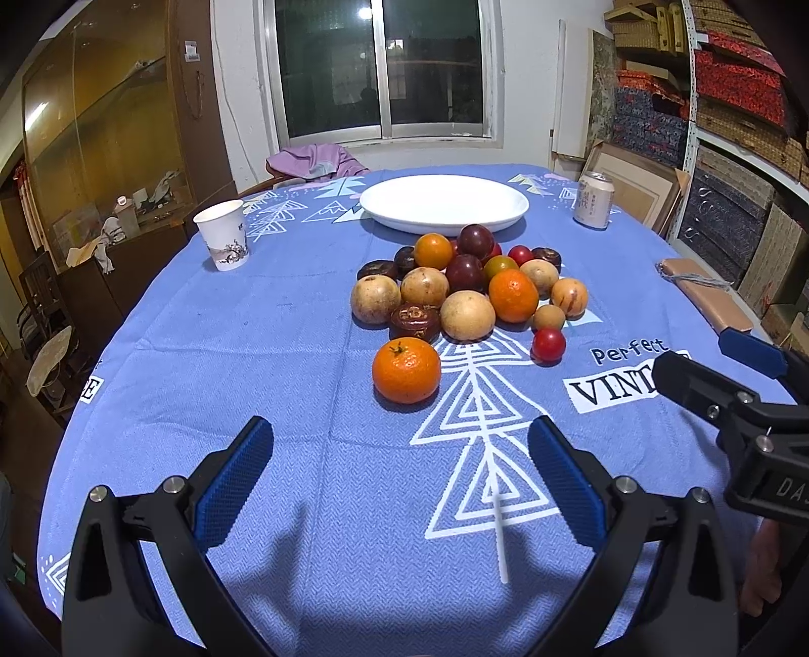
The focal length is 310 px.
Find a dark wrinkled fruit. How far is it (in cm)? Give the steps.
Position in the image: (411, 320)
Edge pixels: (390, 320), (439, 324)
Apparent size = √((439 − 390)² + (324 − 320)²) = 49 px
Actual size ≈ 4.0 cm
Depth = focal length × actual size ÷ apparent size = 310 × 4.0 ÷ 49 = 25.3 cm
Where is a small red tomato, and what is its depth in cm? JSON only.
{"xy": [549, 345], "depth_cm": 22.1}
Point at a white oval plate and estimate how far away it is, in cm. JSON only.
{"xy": [414, 203], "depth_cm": 48.9}
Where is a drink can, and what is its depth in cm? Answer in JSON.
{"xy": [596, 190], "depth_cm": 38.7}
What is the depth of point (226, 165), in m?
1.212
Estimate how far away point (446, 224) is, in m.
0.348
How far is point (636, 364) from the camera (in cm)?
21.4
